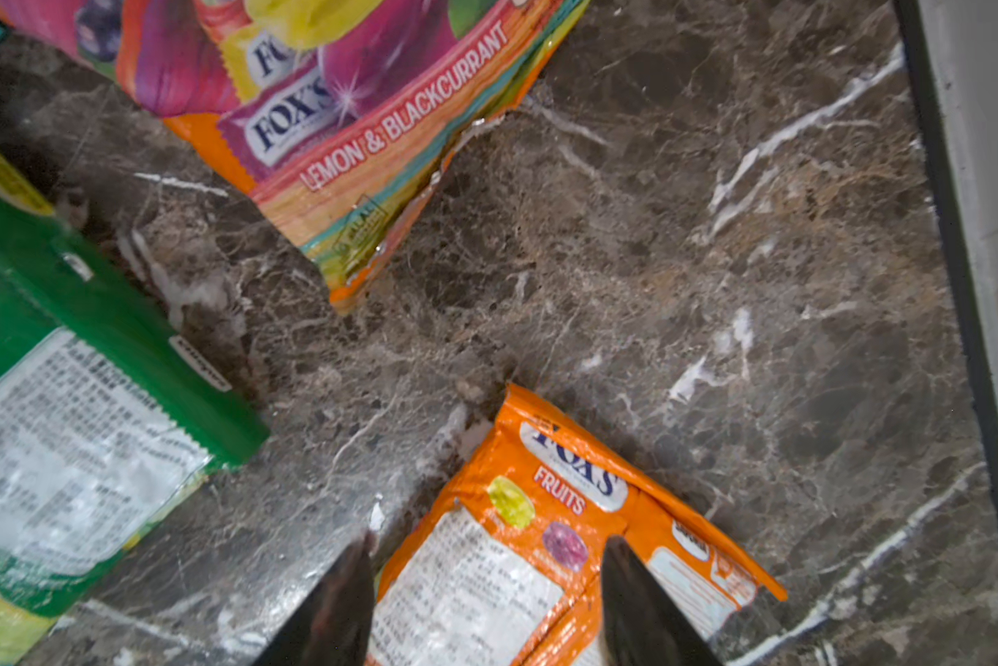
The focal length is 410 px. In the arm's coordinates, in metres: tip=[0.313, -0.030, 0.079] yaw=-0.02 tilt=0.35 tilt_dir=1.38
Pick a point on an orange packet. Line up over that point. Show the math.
Orange packet: pixel (489, 596)
Going straight down, the gripper lands at: (473, 469)
Error right in the picture ≈ 0.006 m
Error up in the picture ≈ -0.041 m
Picture right, in the arm's axes = (cos(yaw), sin(yaw)) = (cos(-0.02), sin(-0.02)) = (1.000, -0.020)
Picture up, in the arm's axes = (-sin(yaw), cos(yaw)) = (0.020, 1.000)
Move = error right * picture right + error up * picture up = 0.006 * (1.000, -0.020) + (-0.041) * (0.020, 1.000) = (0.005, -0.041) m
Target = tip + move = (0.313, -0.030) + (0.005, -0.041) = (0.318, -0.071) m
Length of the move = sqrt(0.005^2 + (-0.041)^2) = 0.041 m
Lined up before the move (within 0.02 m)? 0.041 >= 0.02, so no
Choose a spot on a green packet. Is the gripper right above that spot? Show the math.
Green packet: pixel (68, 417)
Going straight down, the gripper lands at: (473, 469)
Error right in the picture ≈ -0.120 m
Error up in the picture ≈ 0.023 m
Picture right, in the arm's axes = (cos(yaw), sin(yaw)) = (cos(-0.02), sin(-0.02)) = (1.000, -0.020)
Picture up, in the arm's axes = (-sin(yaw), cos(yaw)) = (0.020, 1.000)
Move = error right * picture right + error up * picture up = -0.120 * (1.000, -0.020) + 0.023 * (0.020, 1.000) = (-0.120, 0.025) m
Target = tip + move = (0.313, -0.030) + (-0.120, 0.025) = (0.193, -0.005) m
Length of the move = sqrt((-0.120)^2 + 0.025^2) = 0.123 m
Lined up (within 0.02 m)? 0.123 >= 0.02, so no
